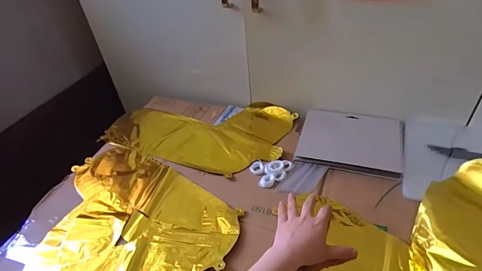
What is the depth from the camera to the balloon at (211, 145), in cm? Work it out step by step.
Opposite edges: (102, 135), (289, 131)
True size parallel to the image plane ≈ 42.4 cm
Size in the image = √((289 − 102)² + (135 − 131)²) = 187 px
Focal length ≈ 320 px
Depth = focal length × true size ÷ size in the image = 320 × 42.4 ÷ 187 = 72.6 cm
